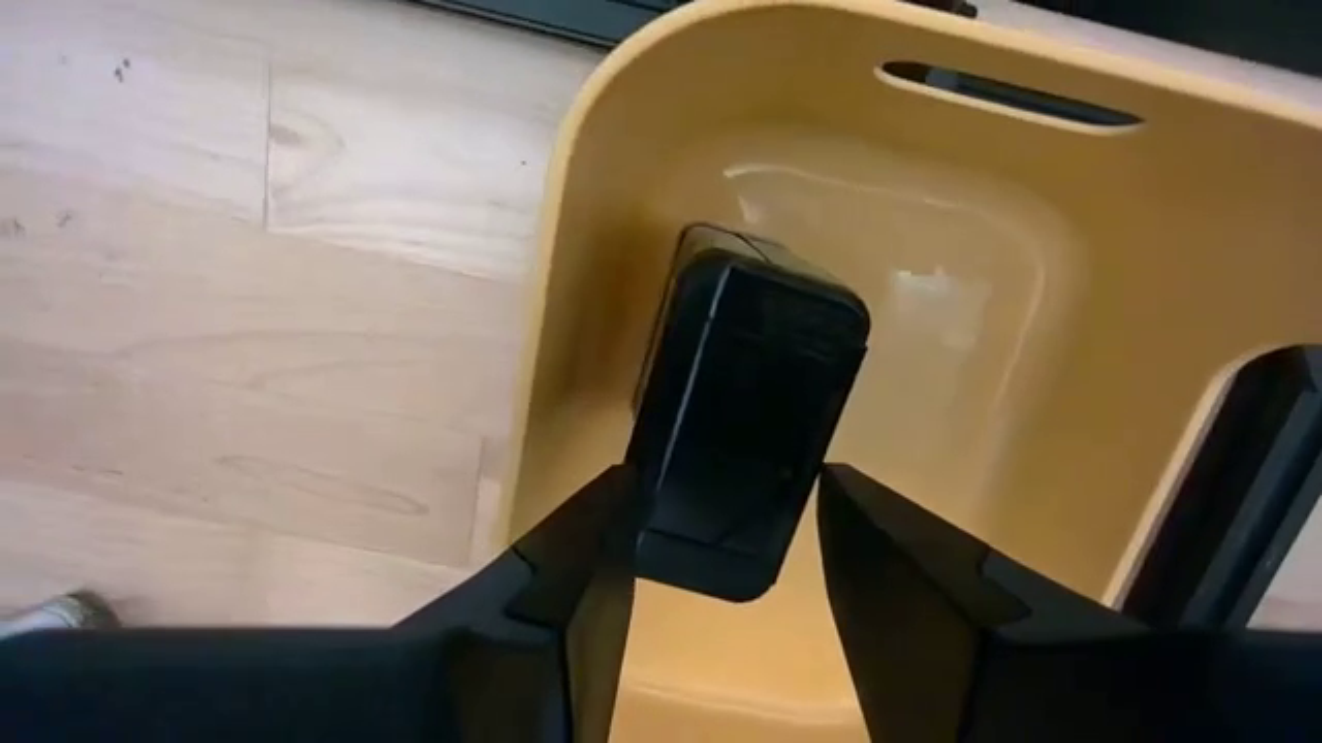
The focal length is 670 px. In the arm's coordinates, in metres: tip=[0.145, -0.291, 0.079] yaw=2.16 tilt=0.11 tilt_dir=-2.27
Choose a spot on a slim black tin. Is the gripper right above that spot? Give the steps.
Slim black tin: pixel (746, 422)
Where the gripper would land: (728, 488)
Gap right in the image ≈ 0.003 m
Gap up in the image ≈ 0.011 m
Image right, in the arm's axes = (cos(yaw), sin(yaw)) = (cos(2.16), sin(2.16)) = (-0.556, 0.831)
Image up, in the arm's axes = (-sin(yaw), cos(yaw)) = (-0.831, -0.556)
Move = gap right · image right + gap up · image up = 0.003 · (-0.556, 0.831) + 0.011 · (-0.831, -0.556) = (-0.011, -0.004) m
Goal = tip + move = (0.145, -0.291) + (-0.011, -0.004) = (0.134, -0.295) m
Distance to move = √((-0.011)² + (-0.004)²) = 0.012 m
Lined up (within 0.02 m)? 0.012 < 0.02, so yes
